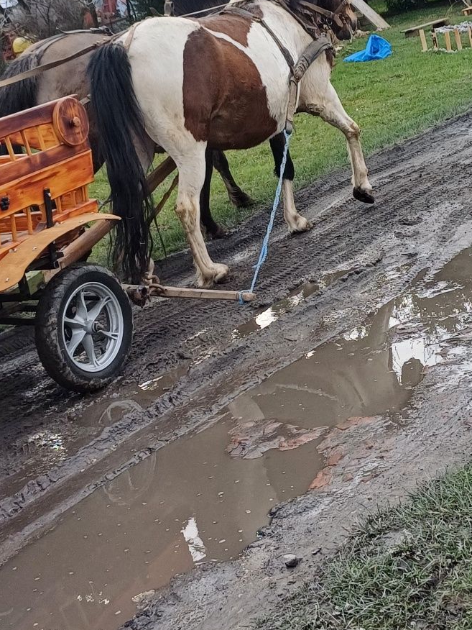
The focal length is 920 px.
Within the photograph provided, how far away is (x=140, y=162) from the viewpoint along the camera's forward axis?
592cm

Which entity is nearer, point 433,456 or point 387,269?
point 433,456

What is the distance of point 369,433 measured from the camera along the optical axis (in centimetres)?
393

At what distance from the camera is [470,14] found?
18965 millimetres

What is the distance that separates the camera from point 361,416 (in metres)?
4.10

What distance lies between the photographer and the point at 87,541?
366 cm

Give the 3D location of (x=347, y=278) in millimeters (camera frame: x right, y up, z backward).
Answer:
(698, 239, -5889)

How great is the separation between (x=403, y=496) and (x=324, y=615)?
2.18 ft

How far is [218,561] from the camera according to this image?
334 centimetres

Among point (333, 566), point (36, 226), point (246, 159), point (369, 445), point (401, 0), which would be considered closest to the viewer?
point (333, 566)

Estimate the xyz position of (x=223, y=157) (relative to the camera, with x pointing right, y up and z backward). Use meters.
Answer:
(-0.12, 1.45, -8.41)

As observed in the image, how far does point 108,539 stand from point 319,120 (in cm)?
984

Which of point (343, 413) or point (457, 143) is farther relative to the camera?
point (457, 143)

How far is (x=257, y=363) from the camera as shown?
494 centimetres

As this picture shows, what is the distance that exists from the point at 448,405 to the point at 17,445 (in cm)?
207

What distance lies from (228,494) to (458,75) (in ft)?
33.7

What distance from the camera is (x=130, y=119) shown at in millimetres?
5884

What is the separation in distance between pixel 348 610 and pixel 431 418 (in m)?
1.24

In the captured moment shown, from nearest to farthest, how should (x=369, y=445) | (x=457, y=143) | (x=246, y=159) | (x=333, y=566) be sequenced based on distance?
(x=333, y=566) → (x=369, y=445) → (x=457, y=143) → (x=246, y=159)

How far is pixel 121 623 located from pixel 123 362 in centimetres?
221

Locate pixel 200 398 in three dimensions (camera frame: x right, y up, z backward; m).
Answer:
(-0.18, -0.40, -4.67)

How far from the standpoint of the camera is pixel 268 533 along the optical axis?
341cm

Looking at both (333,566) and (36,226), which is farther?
(36,226)
